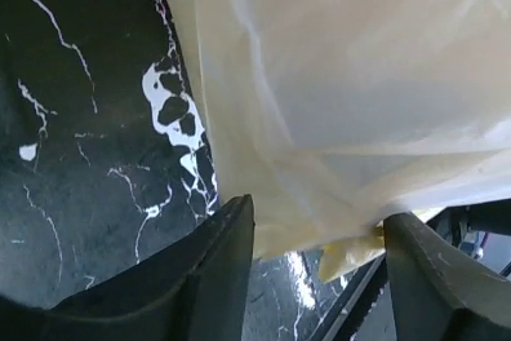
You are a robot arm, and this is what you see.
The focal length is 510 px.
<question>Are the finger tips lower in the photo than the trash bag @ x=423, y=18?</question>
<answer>Yes</answer>
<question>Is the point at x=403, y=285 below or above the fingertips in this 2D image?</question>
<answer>Below</answer>
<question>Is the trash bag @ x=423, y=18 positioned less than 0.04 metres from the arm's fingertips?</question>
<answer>No</answer>
